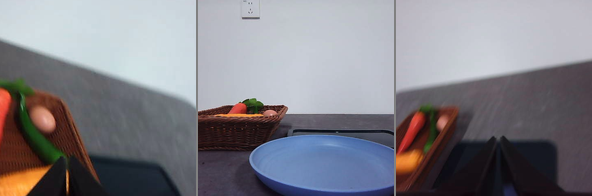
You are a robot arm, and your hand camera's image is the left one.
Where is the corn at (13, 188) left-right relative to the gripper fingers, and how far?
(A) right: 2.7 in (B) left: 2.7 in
B
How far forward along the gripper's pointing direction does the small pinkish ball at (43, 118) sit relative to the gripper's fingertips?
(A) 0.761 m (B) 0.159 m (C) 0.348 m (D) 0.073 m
C
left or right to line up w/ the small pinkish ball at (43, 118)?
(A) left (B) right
A
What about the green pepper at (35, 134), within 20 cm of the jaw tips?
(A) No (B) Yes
A
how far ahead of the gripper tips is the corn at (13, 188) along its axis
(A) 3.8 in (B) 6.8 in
B
